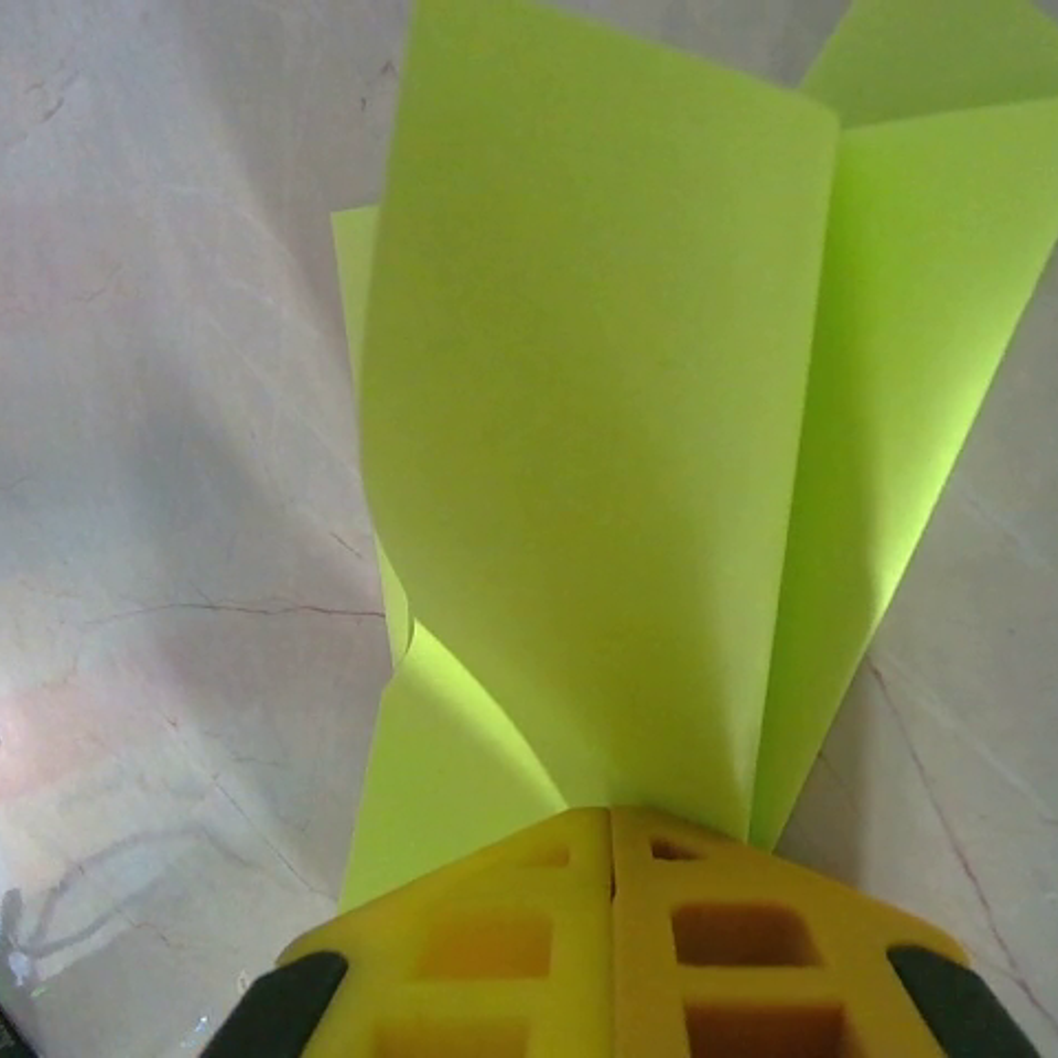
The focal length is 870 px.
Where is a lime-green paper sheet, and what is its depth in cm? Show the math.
Pixel: (682, 309)
Opposite edges: (729, 73), (729, 832)
Size in the image = 832 - 73 = 759 px
Physical size ≈ 6.4 cm
Depth = focal length · physical size / size in the image = 870 · 6.4 / 759 = 7.3 cm
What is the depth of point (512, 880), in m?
0.075
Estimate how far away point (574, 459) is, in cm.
7.9
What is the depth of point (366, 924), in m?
0.068
